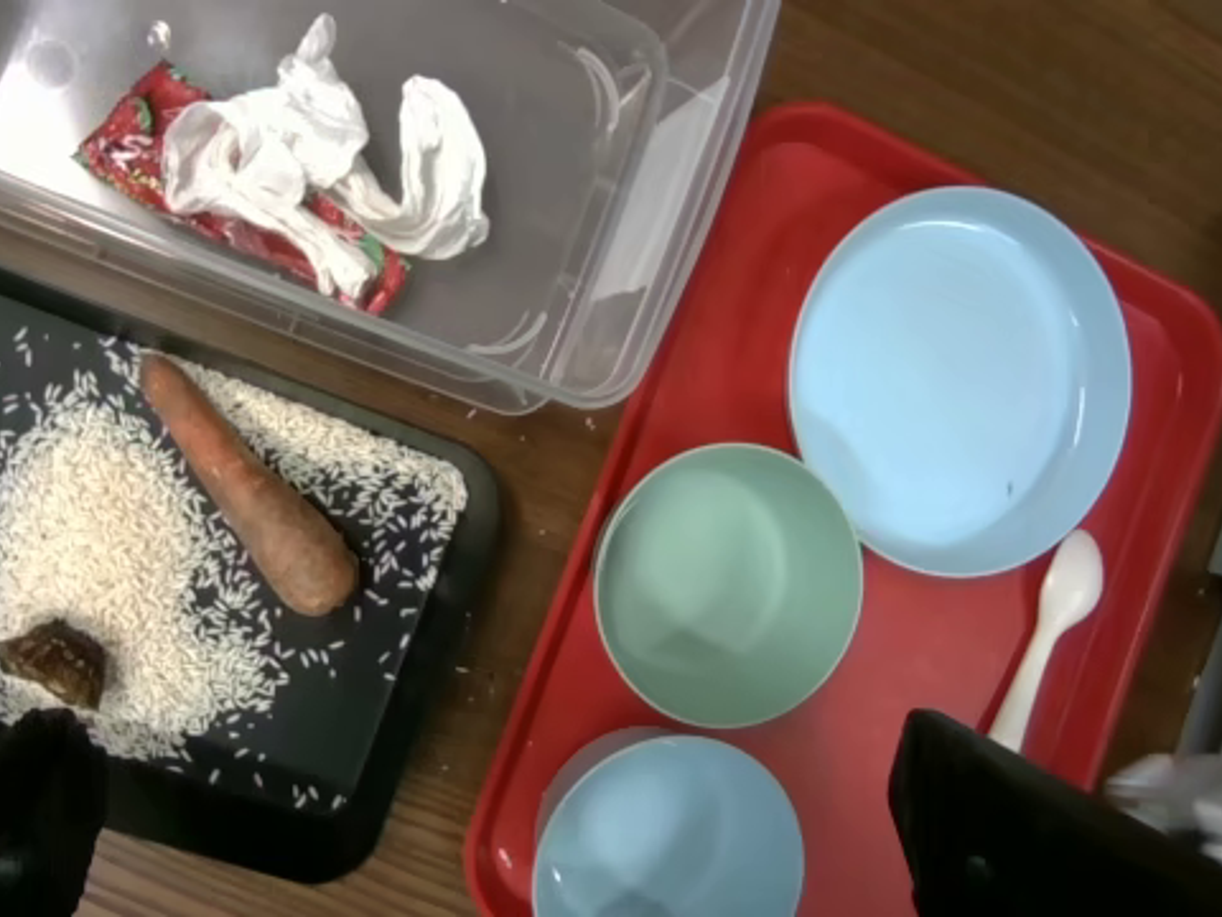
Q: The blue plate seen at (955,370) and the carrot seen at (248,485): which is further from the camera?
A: My answer is the blue plate.
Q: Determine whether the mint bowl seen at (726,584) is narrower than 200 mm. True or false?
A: True.
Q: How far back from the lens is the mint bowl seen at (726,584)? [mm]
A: Maybe 388 mm.
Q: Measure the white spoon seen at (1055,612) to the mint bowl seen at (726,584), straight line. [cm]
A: About 17.8 cm, straight-line.
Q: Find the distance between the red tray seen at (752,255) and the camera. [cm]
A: The red tray seen at (752,255) sits about 38.8 cm away.
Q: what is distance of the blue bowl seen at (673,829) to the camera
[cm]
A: 38.7 cm from the camera.
